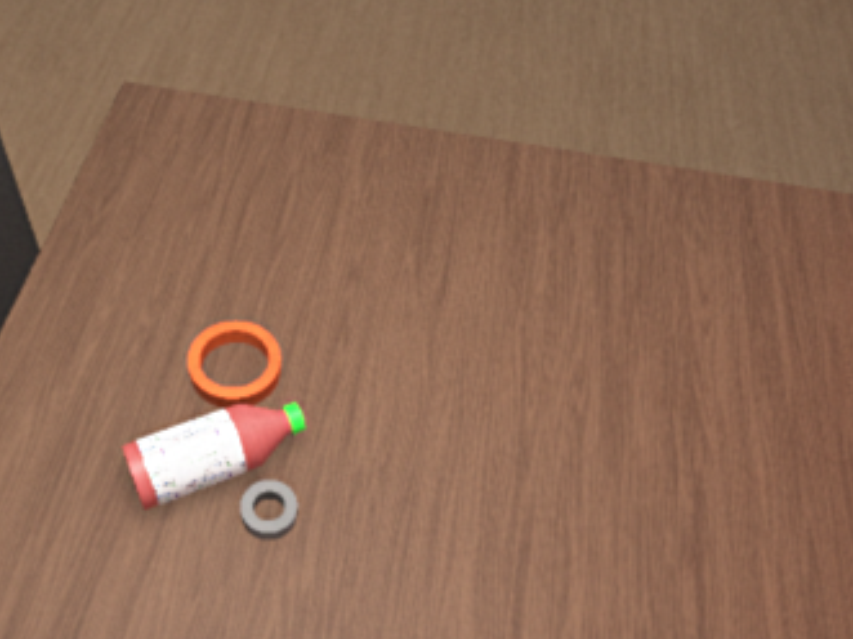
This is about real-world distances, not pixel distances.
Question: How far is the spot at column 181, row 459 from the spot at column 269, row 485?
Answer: Approx. 94 millimetres.

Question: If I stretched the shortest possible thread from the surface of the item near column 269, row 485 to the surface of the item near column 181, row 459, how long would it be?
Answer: Approx. 15 millimetres.

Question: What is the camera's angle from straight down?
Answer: Approx. 37 degrees.

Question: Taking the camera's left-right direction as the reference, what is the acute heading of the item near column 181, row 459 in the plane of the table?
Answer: Approx. 28 degrees.

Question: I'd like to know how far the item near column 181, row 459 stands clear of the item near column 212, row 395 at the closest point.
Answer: Approx. 20 millimetres.

